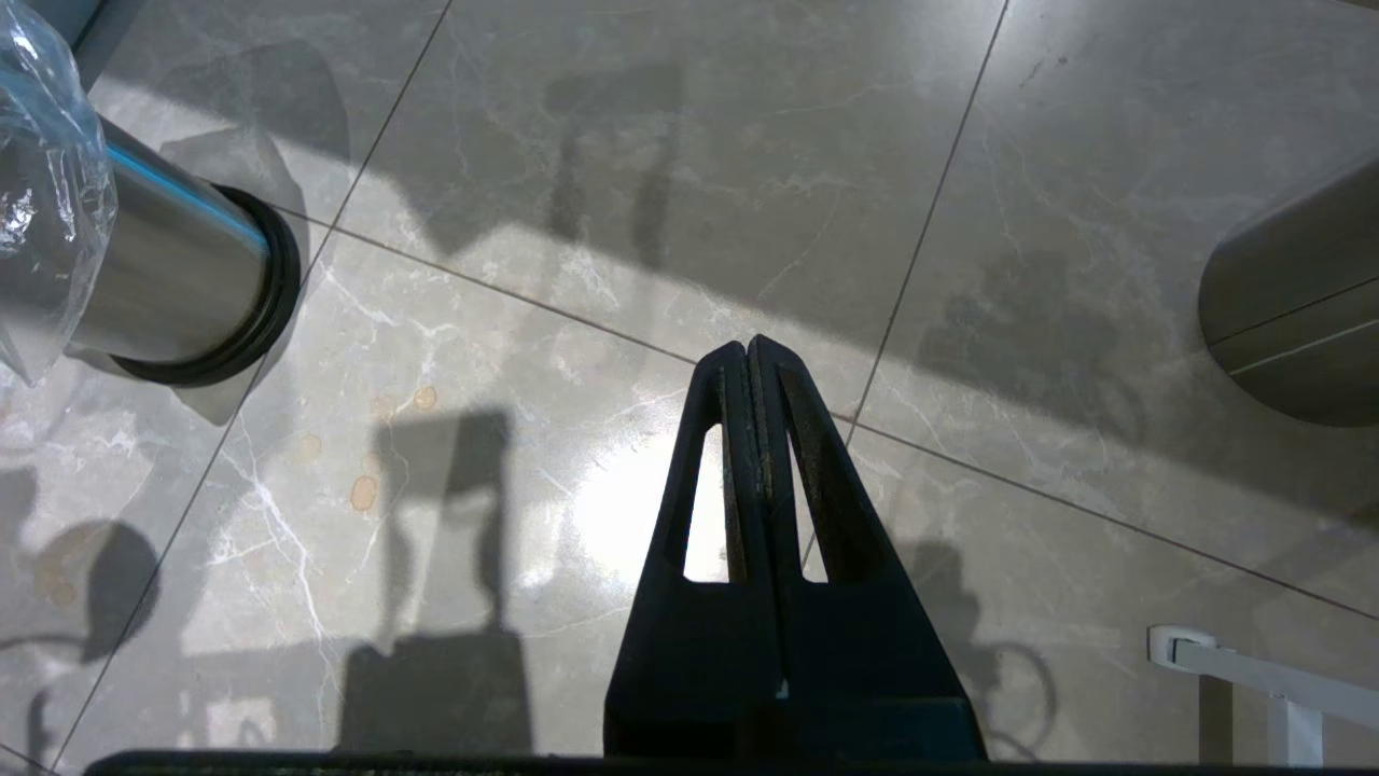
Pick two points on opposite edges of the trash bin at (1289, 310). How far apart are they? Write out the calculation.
Actual size ≈ 19.1 cm
Endpoints: (1289, 196), (1289, 414)
Apparent size = 414 − 196 = 218 px
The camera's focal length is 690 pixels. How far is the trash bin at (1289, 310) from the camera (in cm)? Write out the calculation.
Distance = focal length × actual size / apparent size = 690 × 19.1 / 218 = 60.5 cm
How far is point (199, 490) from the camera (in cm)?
69.2
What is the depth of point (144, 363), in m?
0.689
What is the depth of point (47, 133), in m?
0.468
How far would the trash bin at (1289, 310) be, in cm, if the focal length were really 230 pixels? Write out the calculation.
Distance = focal length × actual size / apparent size = 230 × 19.1 / 218 = 20.2 cm
